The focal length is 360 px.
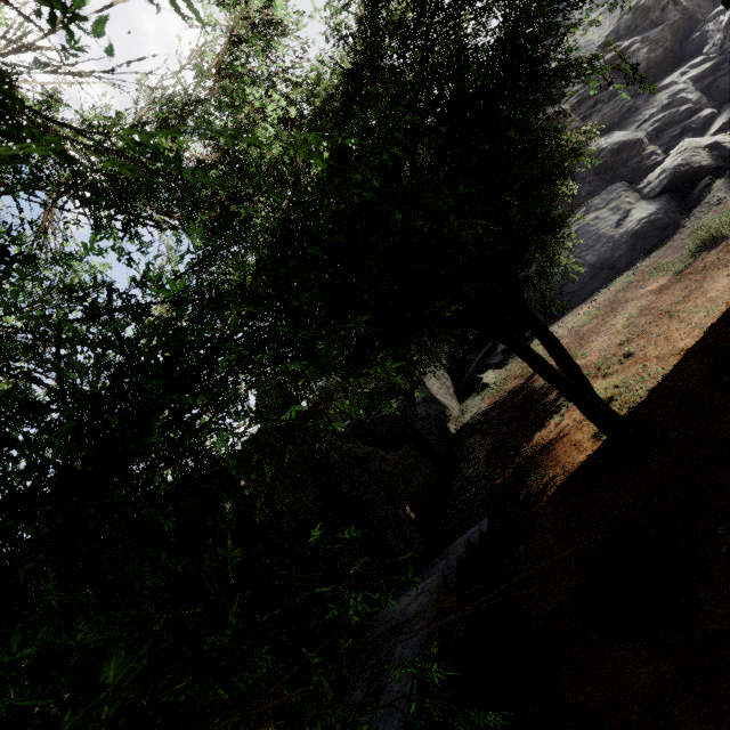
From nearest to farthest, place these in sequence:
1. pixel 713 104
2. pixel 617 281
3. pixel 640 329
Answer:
pixel 640 329 → pixel 617 281 → pixel 713 104

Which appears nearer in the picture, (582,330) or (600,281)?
(582,330)

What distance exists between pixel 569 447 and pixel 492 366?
11681 mm

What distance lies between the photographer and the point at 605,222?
708 inches

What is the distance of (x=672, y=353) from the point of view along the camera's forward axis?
9.01 meters

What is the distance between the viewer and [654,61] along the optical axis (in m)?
19.7

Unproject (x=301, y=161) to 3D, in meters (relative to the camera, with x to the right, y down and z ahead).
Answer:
(-0.69, -2.21, 3.97)

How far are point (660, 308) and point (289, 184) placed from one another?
1166 cm

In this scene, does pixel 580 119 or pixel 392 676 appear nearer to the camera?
pixel 392 676

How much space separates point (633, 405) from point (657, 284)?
6892 mm

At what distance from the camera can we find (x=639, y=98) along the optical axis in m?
19.8

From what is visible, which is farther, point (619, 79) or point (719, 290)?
point (619, 79)

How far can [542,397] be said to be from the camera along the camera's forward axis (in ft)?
42.8

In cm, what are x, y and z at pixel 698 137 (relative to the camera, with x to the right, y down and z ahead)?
(1608, -1097, 1759)

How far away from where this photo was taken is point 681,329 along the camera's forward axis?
9.55 m

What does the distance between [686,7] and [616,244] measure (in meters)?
14.9

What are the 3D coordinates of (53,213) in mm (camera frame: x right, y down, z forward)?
(-2818, -1365, 3297)

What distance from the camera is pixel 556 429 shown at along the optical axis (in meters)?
10.6

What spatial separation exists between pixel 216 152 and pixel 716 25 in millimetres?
27886

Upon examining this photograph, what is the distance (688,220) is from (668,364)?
10655mm

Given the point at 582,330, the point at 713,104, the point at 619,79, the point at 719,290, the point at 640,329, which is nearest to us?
the point at 719,290

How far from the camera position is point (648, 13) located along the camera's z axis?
66.4 feet

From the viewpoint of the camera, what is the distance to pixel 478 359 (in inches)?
926
